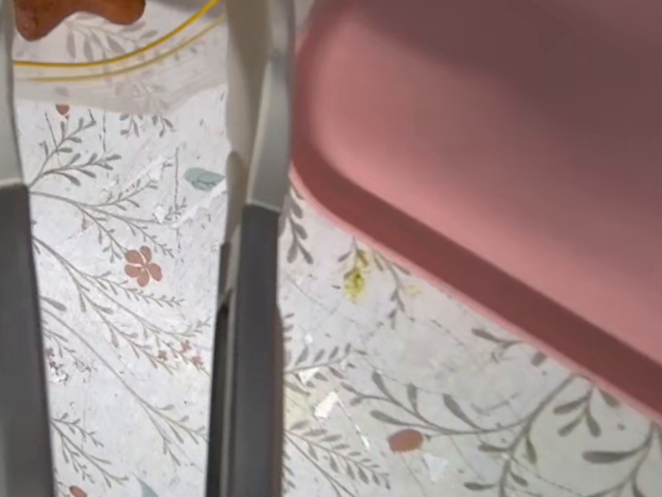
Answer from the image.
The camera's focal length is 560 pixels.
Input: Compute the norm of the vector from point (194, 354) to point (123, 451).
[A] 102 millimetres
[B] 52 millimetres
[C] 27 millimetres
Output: [B] 52 millimetres
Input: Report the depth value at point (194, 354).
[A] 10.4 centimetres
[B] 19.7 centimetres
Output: [B] 19.7 centimetres
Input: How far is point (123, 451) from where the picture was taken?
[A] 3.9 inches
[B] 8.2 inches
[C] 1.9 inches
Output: [B] 8.2 inches
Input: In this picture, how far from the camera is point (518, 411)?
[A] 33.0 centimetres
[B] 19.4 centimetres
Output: [B] 19.4 centimetres
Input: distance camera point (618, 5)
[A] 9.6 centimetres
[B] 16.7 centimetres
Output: [B] 16.7 centimetres
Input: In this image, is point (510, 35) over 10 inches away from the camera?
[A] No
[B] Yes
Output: [A] No
